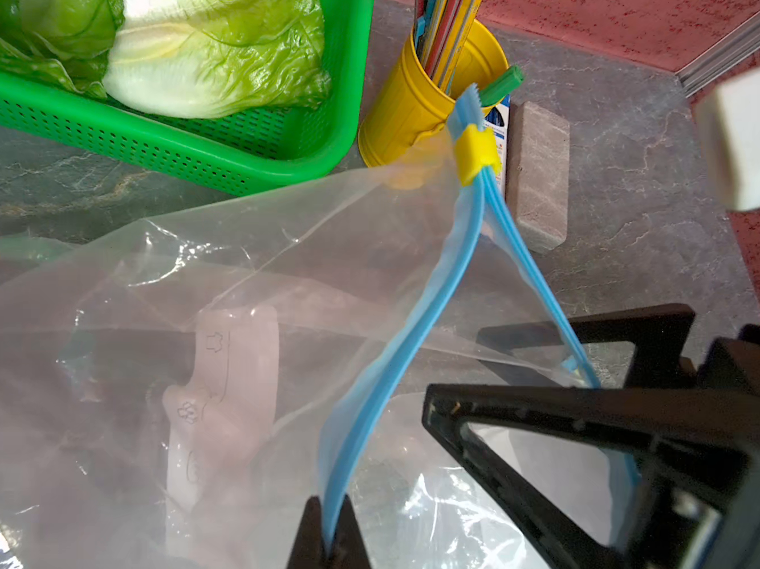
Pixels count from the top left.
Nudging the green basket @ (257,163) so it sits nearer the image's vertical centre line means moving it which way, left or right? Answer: Right
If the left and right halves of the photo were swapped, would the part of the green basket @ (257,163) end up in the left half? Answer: No
